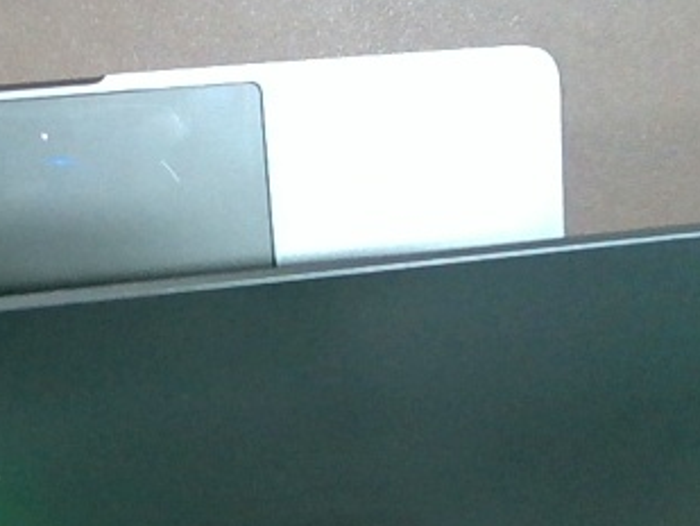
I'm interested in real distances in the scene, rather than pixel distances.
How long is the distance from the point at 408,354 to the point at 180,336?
3.8 cm

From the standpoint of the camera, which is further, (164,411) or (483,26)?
(483,26)

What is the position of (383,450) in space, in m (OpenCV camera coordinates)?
(0.006, 0.033, 0.157)

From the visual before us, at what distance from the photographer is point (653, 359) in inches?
6.39

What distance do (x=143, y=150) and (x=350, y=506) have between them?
4.37 inches

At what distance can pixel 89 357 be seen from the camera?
0.412 feet

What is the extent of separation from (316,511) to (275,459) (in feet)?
0.06

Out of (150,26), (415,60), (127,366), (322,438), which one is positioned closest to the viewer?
(127,366)

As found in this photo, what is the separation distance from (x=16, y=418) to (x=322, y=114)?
13.6 centimetres

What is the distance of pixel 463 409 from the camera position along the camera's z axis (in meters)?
0.16

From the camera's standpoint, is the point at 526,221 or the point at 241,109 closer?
the point at 241,109

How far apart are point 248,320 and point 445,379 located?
0.125 feet

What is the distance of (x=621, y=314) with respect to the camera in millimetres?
153

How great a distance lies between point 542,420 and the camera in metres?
0.16

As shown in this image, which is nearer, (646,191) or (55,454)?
(55,454)

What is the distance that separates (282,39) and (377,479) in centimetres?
12.7

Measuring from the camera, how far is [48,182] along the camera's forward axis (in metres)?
0.22

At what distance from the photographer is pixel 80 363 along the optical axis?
0.13 metres

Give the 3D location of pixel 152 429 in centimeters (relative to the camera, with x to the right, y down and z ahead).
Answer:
(-3.2, 2.7, 13.8)

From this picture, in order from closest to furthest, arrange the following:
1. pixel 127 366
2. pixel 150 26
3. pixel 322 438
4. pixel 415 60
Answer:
pixel 127 366, pixel 322 438, pixel 150 26, pixel 415 60

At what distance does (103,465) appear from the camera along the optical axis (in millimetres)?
140

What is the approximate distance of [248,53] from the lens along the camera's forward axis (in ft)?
0.77

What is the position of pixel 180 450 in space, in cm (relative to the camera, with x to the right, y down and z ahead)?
(-2.8, 3.1, 14.2)
